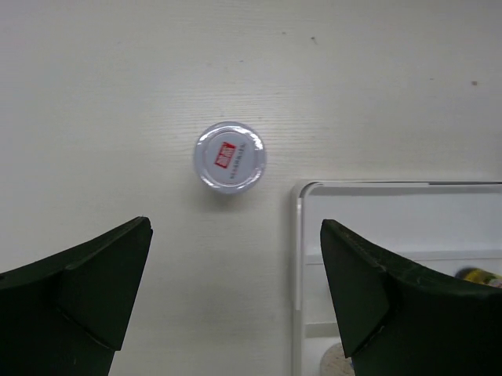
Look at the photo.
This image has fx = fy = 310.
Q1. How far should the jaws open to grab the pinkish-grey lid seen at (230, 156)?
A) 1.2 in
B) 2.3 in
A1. B

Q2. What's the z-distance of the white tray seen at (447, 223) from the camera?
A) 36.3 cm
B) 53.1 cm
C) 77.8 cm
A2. A

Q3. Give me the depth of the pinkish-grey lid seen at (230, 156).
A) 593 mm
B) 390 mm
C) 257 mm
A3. C

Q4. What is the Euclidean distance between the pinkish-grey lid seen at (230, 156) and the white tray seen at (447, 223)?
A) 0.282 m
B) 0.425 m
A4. A

